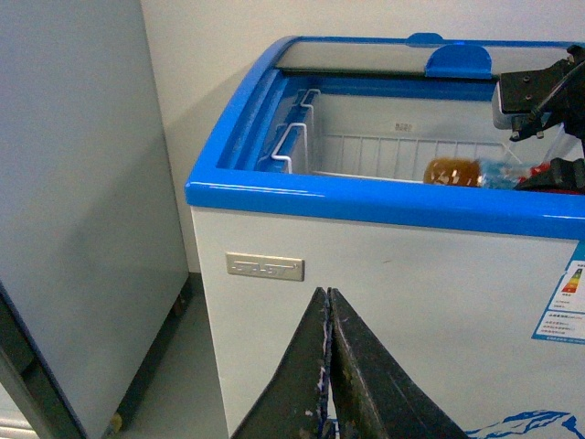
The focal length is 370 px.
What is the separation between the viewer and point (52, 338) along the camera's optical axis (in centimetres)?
59.0

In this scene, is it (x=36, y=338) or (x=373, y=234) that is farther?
(x=36, y=338)

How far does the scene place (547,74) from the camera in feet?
0.993

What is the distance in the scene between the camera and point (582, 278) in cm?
27.7

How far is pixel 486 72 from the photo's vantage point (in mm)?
443

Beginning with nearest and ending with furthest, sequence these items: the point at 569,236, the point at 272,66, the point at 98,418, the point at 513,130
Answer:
the point at 569,236 < the point at 513,130 < the point at 272,66 < the point at 98,418

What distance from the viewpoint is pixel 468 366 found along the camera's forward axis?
34.5 cm

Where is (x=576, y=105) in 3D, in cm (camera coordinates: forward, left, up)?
(29.5, -23.2, 9.7)

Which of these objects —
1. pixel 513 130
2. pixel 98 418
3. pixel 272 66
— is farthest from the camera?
pixel 98 418

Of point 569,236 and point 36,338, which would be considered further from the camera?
point 36,338

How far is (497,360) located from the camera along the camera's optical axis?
0.336 metres

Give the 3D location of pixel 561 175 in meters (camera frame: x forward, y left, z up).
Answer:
(0.276, -0.206, 0.038)

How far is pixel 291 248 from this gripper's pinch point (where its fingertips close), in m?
0.203

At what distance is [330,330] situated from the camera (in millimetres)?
81

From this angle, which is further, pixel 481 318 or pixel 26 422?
pixel 26 422

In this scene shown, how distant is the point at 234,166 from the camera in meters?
0.322

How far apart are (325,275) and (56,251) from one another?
0.488m

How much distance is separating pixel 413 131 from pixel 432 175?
1.340 ft

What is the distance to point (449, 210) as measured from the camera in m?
0.259

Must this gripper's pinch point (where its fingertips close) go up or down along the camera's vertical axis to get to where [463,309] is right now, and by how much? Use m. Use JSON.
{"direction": "down", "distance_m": 0.051}

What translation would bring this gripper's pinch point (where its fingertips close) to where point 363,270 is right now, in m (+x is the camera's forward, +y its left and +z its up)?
(0.201, -0.050, -0.016)

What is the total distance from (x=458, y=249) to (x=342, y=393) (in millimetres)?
232

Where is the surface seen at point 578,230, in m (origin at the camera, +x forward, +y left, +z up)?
(0.254, -0.201, -0.004)

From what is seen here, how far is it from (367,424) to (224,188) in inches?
9.37

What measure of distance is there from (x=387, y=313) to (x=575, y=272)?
0.481ft

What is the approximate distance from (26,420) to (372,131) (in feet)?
2.683

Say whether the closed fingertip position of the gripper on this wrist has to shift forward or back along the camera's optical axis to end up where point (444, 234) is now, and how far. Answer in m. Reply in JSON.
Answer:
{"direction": "forward", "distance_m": 0.172}
